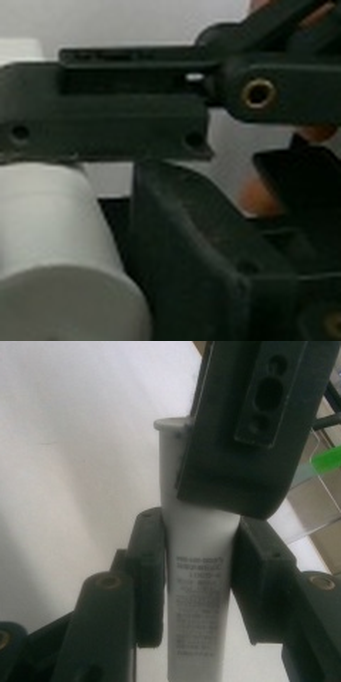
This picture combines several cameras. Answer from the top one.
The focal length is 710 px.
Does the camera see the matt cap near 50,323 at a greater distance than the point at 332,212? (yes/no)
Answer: no
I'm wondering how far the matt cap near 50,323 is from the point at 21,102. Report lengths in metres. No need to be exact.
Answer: 0.03
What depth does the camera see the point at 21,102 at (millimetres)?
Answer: 96
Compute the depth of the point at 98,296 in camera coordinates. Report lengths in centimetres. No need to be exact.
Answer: 8
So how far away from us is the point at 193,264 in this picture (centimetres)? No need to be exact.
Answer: 8
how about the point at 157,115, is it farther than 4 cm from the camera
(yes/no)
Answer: yes
